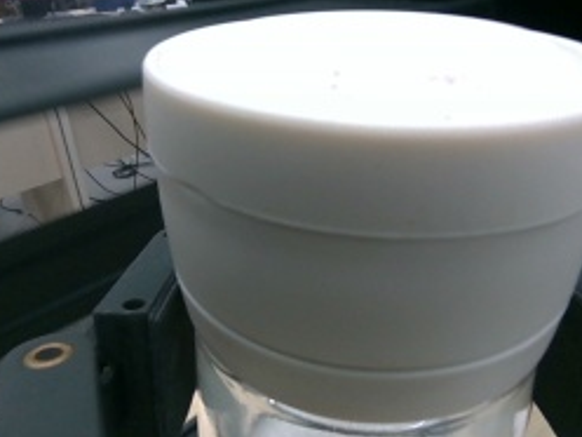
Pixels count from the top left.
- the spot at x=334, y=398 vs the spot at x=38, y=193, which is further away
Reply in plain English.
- Comparing the spot at x=334, y=398 with the spot at x=38, y=193, the object at greater depth is the spot at x=38, y=193.
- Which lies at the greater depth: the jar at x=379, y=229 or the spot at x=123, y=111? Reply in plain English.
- Of the two, the jar at x=379, y=229 and the spot at x=123, y=111, the farther is the spot at x=123, y=111.
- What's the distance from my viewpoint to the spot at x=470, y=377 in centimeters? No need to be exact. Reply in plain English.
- The spot at x=470, y=377 has a depth from the camera of 6 cm.
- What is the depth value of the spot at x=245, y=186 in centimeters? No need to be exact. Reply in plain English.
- The spot at x=245, y=186 lies at roughly 5 cm from the camera.
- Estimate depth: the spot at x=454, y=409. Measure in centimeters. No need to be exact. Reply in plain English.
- The z-distance from the camera to the spot at x=454, y=409 is 6 cm.
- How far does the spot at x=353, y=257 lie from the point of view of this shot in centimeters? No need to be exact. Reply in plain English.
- In camera coordinates, the spot at x=353, y=257 has a depth of 5 cm.
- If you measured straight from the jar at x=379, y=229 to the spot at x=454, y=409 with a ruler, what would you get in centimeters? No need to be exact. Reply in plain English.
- The distance of the jar at x=379, y=229 from the spot at x=454, y=409 is about 3 cm.
